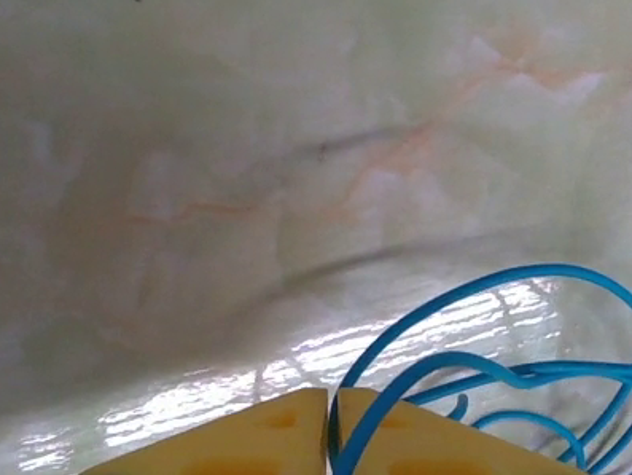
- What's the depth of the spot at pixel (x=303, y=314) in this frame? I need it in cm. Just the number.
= 12
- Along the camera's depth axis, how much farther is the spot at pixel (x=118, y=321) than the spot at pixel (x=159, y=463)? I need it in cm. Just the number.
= 5
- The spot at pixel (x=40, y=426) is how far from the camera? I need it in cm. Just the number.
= 11
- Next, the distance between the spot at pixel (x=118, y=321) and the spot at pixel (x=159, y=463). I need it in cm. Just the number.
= 5
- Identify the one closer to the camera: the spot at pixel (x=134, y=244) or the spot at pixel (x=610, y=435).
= spot at pixel (x=134, y=244)
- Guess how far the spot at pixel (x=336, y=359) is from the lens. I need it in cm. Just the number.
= 12
